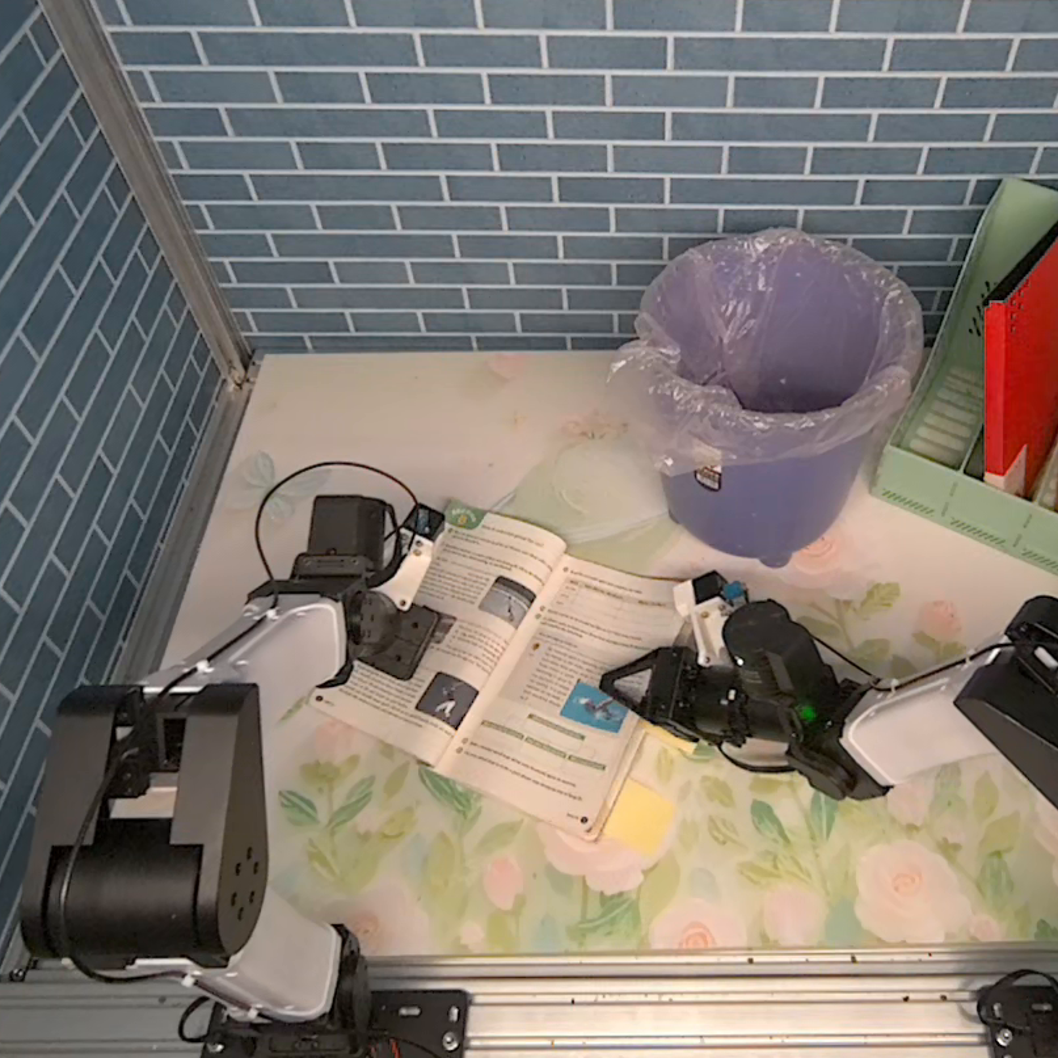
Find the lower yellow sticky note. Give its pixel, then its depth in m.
(641, 820), 0.865 m
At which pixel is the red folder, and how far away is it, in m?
(1033, 321), 0.884 m
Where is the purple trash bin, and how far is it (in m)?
(770, 361), 1.045 m
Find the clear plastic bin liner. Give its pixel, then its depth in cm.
(755, 344), 102.5 cm
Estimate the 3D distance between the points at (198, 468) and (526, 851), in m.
0.642
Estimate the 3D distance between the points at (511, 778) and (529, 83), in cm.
67.7
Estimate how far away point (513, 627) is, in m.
0.961
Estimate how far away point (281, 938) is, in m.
0.581
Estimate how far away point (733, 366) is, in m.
1.044
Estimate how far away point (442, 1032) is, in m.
0.750
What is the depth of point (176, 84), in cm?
97.9
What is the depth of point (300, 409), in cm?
118.6
